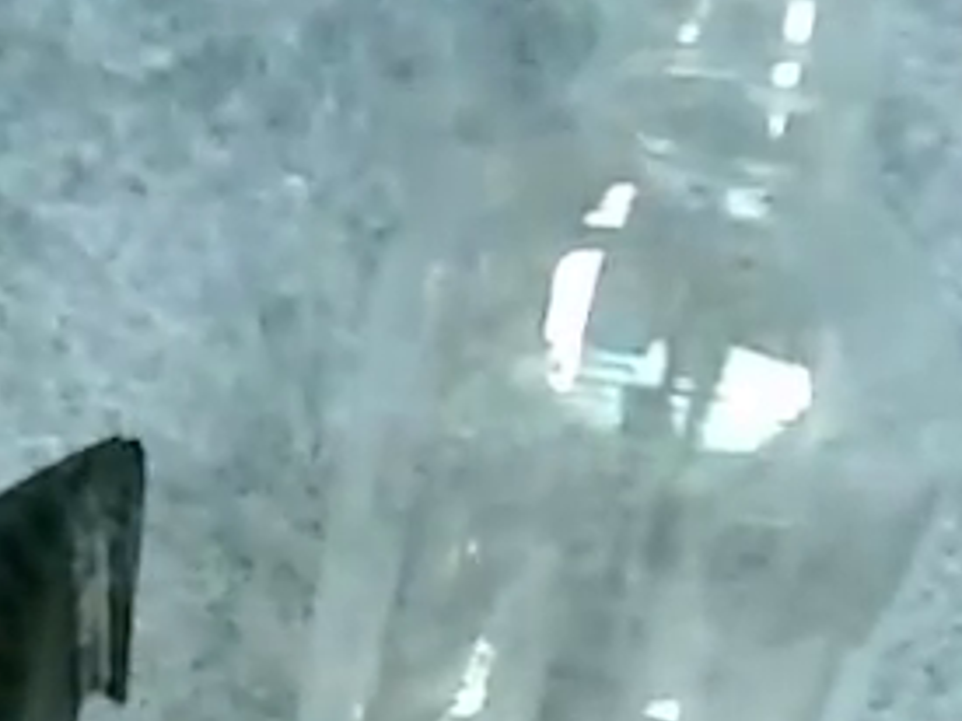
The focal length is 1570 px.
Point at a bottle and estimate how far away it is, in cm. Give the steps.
Location: (638, 418)
Edge pixels: (330, 453), (922, 538)
Size in the image = √((922 − 330)² + (538 − 453)²) = 598 px
True size ≈ 5.2 cm
Depth = focal length × true size ÷ size in the image = 1570 × 5.2 ÷ 598 = 13.7 cm
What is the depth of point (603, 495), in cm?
13.3
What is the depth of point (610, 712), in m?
0.14
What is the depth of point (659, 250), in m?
0.13
